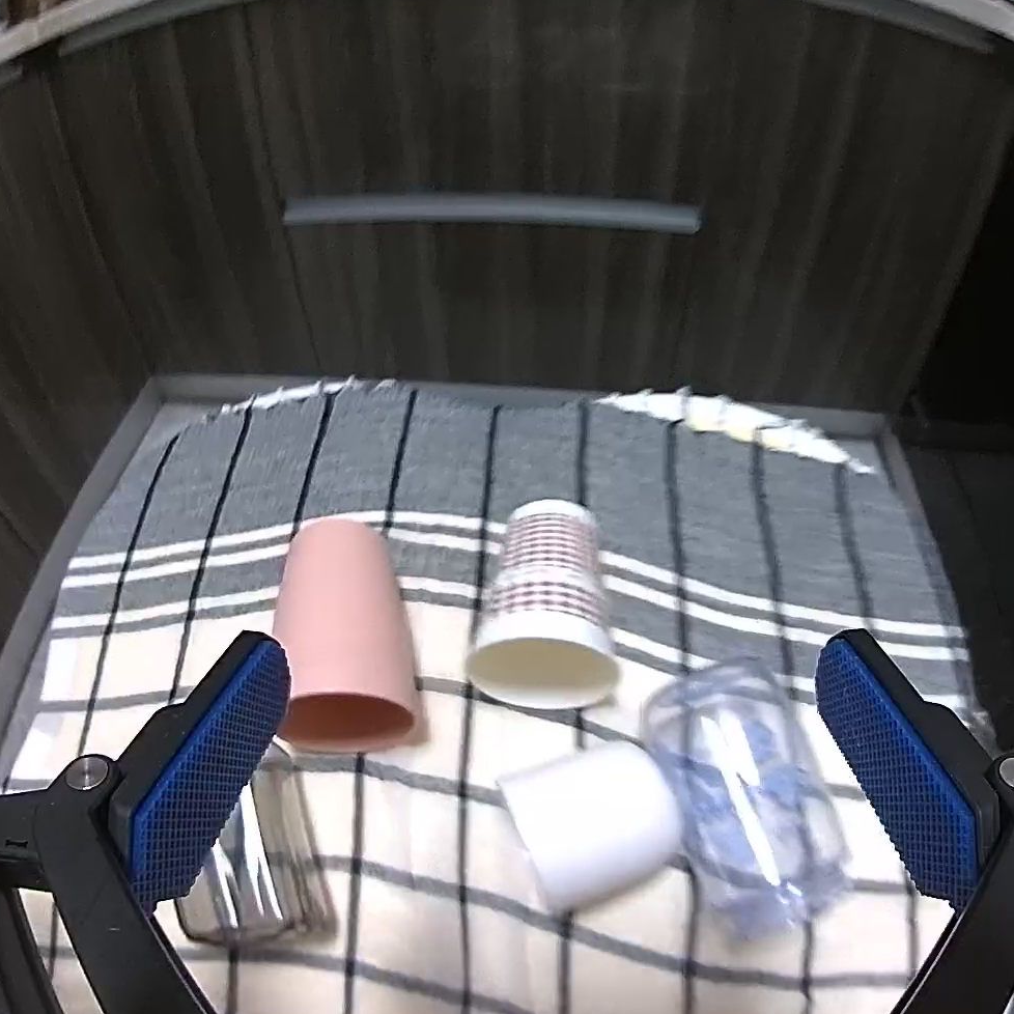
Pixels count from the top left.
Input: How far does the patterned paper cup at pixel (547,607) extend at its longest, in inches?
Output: 4.3
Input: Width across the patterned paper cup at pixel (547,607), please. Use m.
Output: 0.060
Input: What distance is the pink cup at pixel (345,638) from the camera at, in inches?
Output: 10.7
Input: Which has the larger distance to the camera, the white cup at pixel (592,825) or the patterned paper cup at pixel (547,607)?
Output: patterned paper cup
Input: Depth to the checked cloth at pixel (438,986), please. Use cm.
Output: 21.3
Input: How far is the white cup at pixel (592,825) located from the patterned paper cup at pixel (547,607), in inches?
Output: 4.0
